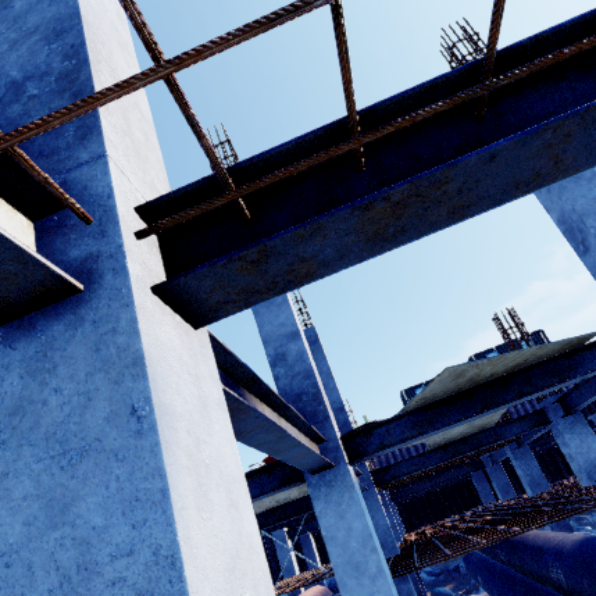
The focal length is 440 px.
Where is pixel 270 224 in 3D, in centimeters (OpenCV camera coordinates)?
(-10, -26, 169)

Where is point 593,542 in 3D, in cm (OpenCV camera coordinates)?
(275, 228, 382)

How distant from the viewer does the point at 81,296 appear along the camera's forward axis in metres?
1.38

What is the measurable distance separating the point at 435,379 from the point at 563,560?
7.28 ft

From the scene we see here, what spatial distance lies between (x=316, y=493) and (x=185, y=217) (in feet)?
16.3

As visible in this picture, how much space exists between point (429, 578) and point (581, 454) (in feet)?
52.1

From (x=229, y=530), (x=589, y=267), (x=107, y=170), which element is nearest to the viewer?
(x=229, y=530)

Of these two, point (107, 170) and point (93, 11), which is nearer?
point (107, 170)

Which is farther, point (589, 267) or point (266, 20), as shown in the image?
point (589, 267)

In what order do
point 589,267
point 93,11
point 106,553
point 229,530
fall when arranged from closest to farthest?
1. point 106,553
2. point 229,530
3. point 93,11
4. point 589,267

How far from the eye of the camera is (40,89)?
1.91 metres

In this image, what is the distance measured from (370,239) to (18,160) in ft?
3.55

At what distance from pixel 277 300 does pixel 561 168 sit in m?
5.61

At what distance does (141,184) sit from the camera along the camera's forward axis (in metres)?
1.90

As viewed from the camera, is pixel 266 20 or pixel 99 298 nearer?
pixel 266 20

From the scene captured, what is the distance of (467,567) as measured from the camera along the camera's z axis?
10916 mm

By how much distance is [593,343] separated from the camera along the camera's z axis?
5848 mm

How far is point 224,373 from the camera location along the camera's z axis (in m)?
3.03

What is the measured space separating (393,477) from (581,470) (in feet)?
13.4

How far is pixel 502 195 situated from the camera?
165 centimetres

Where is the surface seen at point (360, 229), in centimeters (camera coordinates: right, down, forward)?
(22, -23, 156)

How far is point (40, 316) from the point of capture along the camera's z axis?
1386 mm

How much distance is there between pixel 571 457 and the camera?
9.54 m
